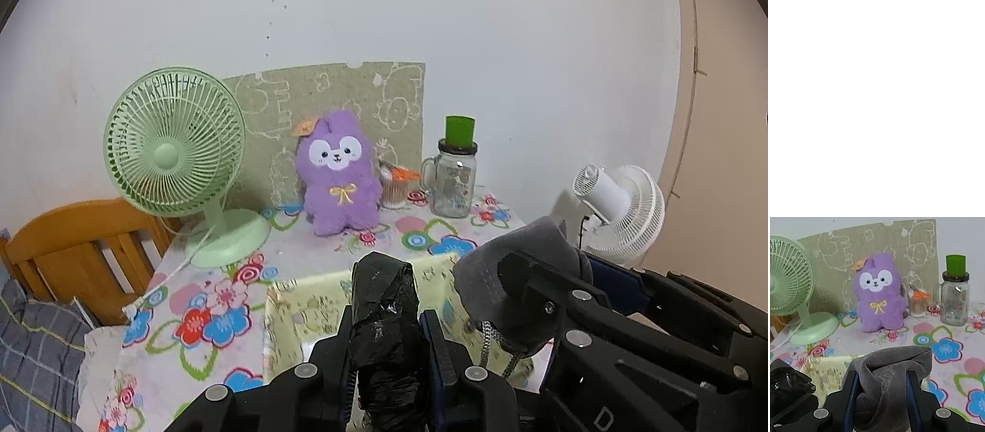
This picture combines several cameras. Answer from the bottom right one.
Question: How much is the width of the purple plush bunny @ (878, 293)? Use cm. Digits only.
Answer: 12.7

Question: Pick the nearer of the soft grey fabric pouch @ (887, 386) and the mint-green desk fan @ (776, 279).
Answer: soft grey fabric pouch

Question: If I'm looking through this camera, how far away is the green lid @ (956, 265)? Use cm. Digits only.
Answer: 42.7

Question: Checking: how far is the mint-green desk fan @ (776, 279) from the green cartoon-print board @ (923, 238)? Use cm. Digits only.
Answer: 41.9

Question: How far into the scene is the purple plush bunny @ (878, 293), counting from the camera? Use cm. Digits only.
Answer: 50.6

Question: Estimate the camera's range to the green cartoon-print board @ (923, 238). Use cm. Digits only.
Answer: 52.1

